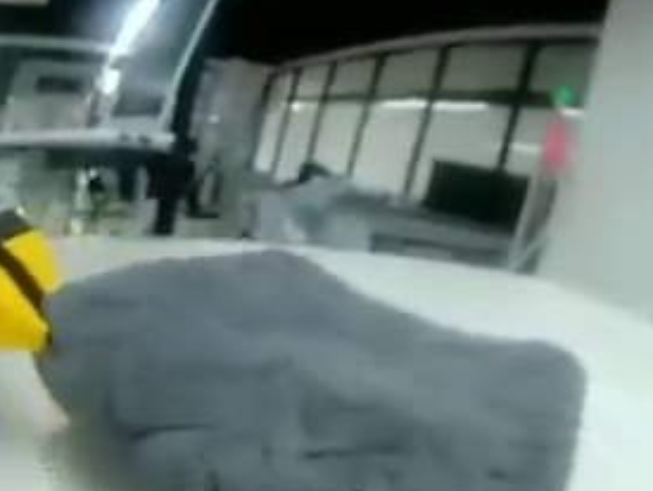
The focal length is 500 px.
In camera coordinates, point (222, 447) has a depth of 157 mm.
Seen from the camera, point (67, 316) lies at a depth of 185 mm.
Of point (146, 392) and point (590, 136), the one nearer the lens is point (146, 392).
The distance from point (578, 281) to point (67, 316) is 3064 mm.
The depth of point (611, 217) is 2626 mm.
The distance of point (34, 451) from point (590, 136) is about 3242 mm.
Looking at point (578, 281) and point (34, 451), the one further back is point (578, 281).
